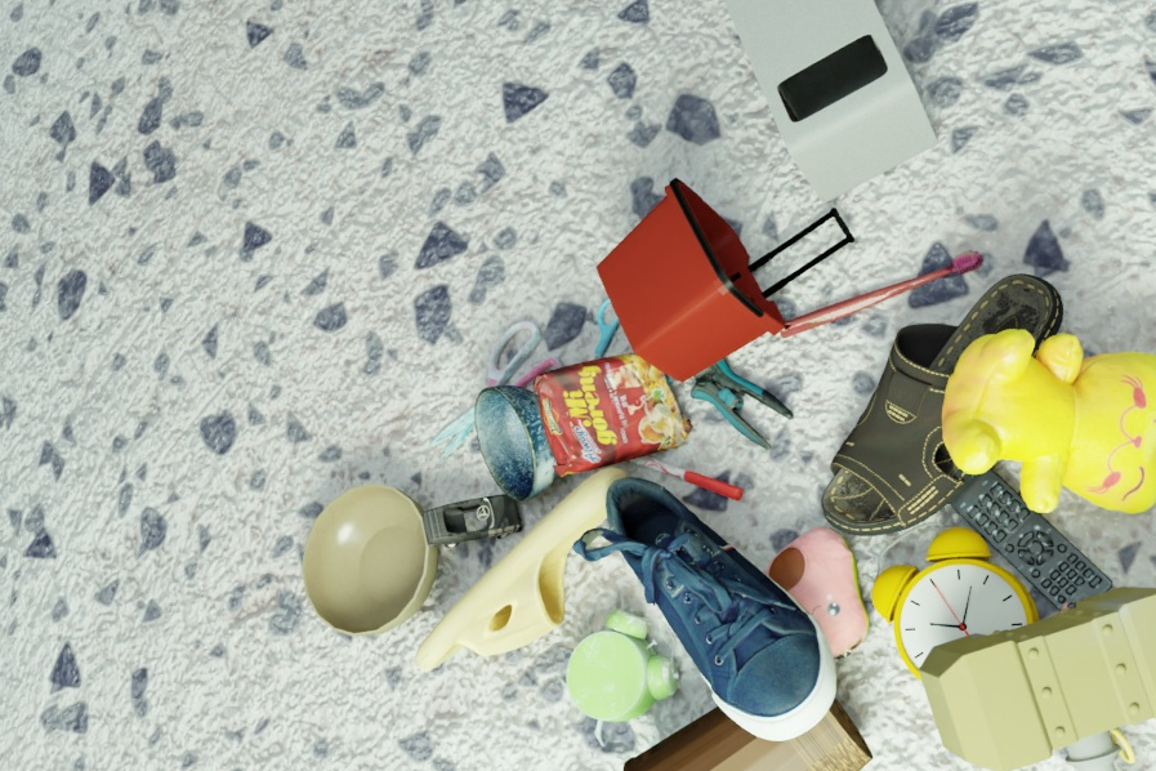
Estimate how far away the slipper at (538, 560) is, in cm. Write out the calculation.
Edges: (421, 670), (625, 473)
Physical size parallel to the image plane: about 26.3 cm
Size in pixels = sqrt((625 - 421)^2 + (670 - 473)^2) = 284 px
Focal length: about 1180 px
Distance from the camera = focal length * physical size / size in pixels = 1180 * 26.3 / 284 = 109.3 cm
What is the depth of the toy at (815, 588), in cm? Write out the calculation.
Edges: (790, 543), (866, 636)
Physical size parallel to the image plane: about 10.2 cm
Size in pixels = sqrt((866 - 790)^2 + (636 - 543)^2) = 120 px
Distance from the camera = focal length * physical size / size in pixels = 1180 * 10.2 / 120 = 100.3 cm
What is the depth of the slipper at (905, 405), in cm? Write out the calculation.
Edges: (1020, 273), (857, 536)
Physical size parallel to the image plane: about 25.6 cm
Size in pixels = sqrt((1020 - 857)^2 + (536 - 273)^2) = 309 px
Distance from the camera = focal length * physical size / size in pixels = 1180 * 25.6 / 309 = 97.8 cm
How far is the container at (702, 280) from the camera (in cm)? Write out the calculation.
Edges: (666, 186), (750, 343)
Physical size parallel to the image plane: about 16.0 cm
Size in pixels = sqrt((750 - 666)^2 + (343 - 186)^2) = 178 px
Distance from the camera = focal length * physical size / size in pixels = 1180 * 16.0 / 178 = 106.1 cm
